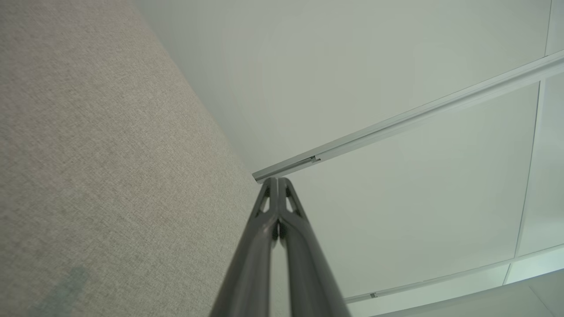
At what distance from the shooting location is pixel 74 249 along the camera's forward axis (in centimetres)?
13.7

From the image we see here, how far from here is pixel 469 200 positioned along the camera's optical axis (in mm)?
929

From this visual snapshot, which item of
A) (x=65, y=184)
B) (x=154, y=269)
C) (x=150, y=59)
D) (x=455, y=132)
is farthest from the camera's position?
(x=455, y=132)

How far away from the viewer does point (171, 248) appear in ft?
0.677

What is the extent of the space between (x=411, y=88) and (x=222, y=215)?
697 millimetres

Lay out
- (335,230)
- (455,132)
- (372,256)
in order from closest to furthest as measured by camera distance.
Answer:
1. (455,132)
2. (335,230)
3. (372,256)

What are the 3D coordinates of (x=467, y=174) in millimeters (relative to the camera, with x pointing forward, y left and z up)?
(855, -752, -32)

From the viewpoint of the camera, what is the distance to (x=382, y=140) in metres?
0.777

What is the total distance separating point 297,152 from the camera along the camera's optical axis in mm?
798

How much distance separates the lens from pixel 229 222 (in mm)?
314

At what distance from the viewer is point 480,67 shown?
0.641 m

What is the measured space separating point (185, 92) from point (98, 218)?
259 mm

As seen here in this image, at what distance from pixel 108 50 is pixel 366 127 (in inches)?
27.89

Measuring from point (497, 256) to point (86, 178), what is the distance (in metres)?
1.705

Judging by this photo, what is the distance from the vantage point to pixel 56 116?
15.6 centimetres

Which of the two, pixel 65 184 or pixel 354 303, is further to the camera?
pixel 354 303

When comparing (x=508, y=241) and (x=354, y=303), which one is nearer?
(x=508, y=241)

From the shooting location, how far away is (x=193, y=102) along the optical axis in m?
0.373

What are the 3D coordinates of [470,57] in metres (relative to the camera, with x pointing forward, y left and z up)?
(0.626, -0.568, 0.331)

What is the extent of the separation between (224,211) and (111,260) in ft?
0.540

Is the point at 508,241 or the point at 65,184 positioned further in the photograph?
the point at 508,241

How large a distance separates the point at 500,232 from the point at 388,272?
57.7 centimetres

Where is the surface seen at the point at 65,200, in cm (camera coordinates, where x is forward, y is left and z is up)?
(14.2, 15.1, -2.3)
